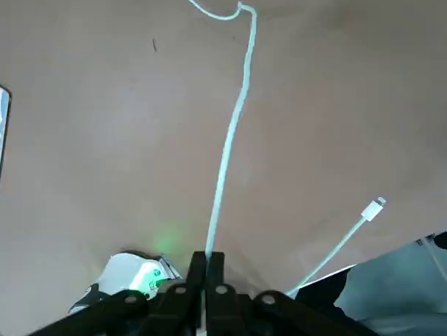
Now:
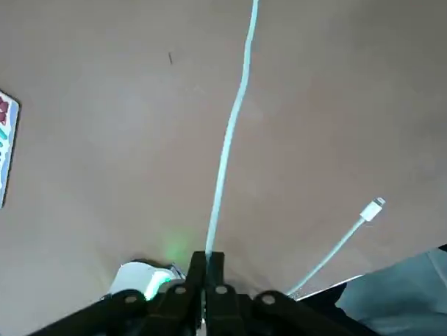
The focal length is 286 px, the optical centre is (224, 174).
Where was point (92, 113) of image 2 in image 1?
[80, 101]
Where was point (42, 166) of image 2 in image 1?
[33, 157]
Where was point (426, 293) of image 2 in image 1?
[430, 294]
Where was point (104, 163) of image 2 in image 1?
[93, 152]
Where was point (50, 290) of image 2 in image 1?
[43, 284]
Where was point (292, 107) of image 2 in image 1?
[279, 91]
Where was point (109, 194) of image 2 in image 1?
[99, 184]
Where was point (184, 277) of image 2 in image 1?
[176, 272]
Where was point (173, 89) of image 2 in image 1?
[160, 75]
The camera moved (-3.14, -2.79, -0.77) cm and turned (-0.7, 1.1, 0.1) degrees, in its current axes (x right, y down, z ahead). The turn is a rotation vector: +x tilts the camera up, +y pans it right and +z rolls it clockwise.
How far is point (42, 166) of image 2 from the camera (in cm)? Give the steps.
Same point in image 1: (33, 157)
Lens distortion: small
With the camera's turn undone = (33, 157) rotated by (0.7, -1.1, -0.1) degrees = (25, 154)
Shift in x = 25 - 42 = -17 px
Pixels from centre = 25 - 224 = -199 px
Depth = (focal length · move right - pixels from centre · move ahead) / shift = (286 · (-3.14) - (-199) · (-0.77)) / (-17) = (-898.04 - 153.23) / (-17) = -1051.27 / (-17) = 61.8 cm
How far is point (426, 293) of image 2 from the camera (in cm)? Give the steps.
Same point in image 1: (430, 294)
Lens distortion: small
With the camera's turn undone = (430, 294) rotated by (0.7, -1.1, -0.1) degrees = (421, 288)
Shift in x = 421 - 426 = -5 px, too small to triangulate
Depth ≈ 136.3 cm
